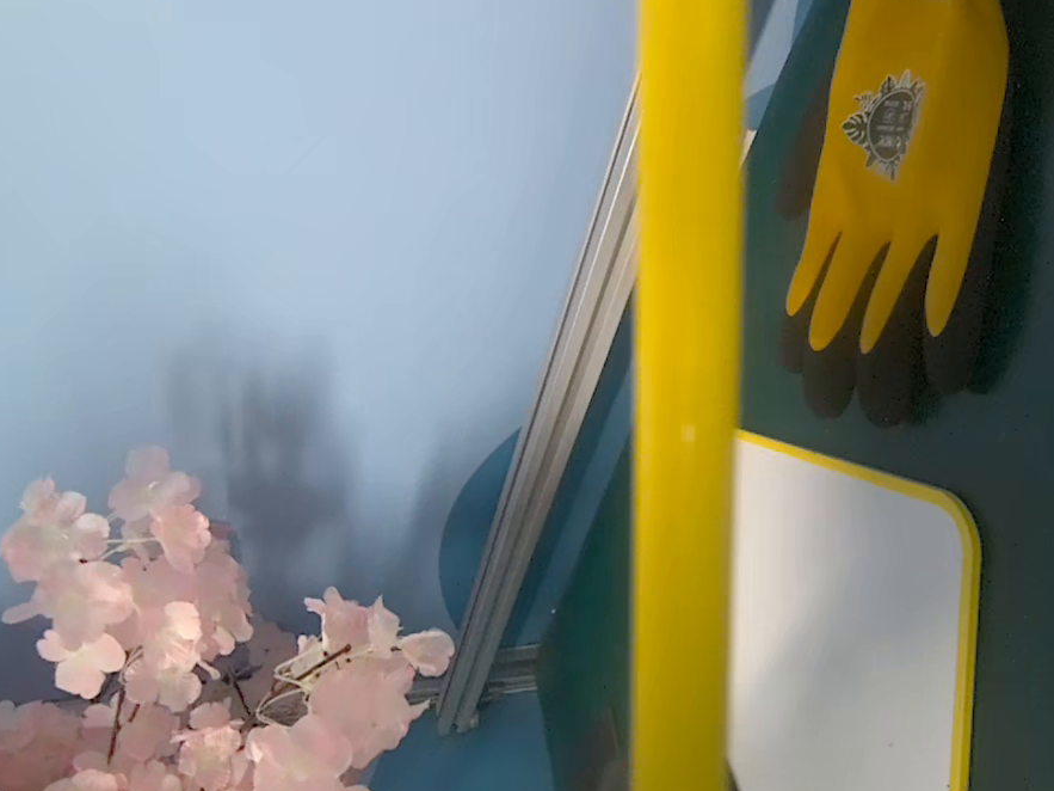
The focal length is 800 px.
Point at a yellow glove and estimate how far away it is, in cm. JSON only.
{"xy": [895, 134], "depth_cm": 32.4}
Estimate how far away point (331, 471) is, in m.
0.62
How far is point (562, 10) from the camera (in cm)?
44.7
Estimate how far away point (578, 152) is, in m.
0.51
